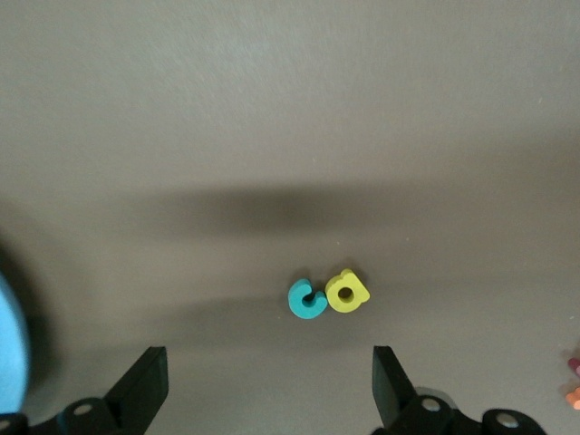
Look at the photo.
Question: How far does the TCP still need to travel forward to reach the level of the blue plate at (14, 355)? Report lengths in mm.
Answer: Estimated 30 millimetres.

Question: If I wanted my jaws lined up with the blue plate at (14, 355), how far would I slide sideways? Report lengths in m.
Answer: Roughly 0.146 metres to the left for the blue plate at (14, 355).

